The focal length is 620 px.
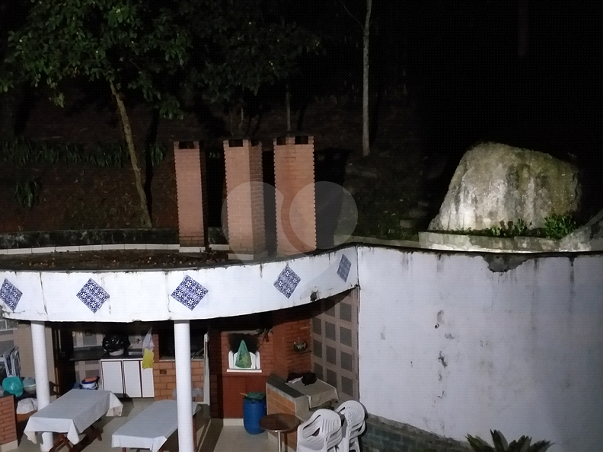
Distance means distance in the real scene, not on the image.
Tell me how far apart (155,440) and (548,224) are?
21.1 ft

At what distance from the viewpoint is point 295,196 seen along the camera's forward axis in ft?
29.5

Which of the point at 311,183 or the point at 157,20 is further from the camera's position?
the point at 157,20

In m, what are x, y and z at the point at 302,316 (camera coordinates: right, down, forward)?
(0.02, 1.49, 10.20)

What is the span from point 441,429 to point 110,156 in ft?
39.7

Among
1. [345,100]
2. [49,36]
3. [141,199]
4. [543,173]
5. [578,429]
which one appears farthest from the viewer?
[345,100]

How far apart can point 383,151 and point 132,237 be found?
7.33 m

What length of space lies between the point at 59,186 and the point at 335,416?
36.8 ft

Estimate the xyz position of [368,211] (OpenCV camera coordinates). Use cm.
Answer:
(142, -31, 1316)

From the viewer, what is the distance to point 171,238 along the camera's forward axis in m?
11.6

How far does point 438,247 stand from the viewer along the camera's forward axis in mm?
10048

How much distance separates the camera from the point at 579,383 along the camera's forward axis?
25.1ft

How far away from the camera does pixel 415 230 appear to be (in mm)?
11419

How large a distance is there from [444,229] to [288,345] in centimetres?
317

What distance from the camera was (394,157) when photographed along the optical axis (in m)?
15.7

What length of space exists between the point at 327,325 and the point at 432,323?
80.3 inches

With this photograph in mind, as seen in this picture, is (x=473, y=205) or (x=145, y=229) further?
(x=145, y=229)

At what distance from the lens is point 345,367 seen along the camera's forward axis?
9430 mm

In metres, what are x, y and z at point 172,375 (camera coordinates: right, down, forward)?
(-2.31, 2.68, 11.03)

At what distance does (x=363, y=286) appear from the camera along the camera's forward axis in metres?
8.95

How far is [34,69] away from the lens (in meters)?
11.6

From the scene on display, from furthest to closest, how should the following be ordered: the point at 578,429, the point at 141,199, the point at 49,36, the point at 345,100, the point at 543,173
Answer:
1. the point at 345,100
2. the point at 141,199
3. the point at 49,36
4. the point at 543,173
5. the point at 578,429

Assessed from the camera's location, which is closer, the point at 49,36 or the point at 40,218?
the point at 49,36
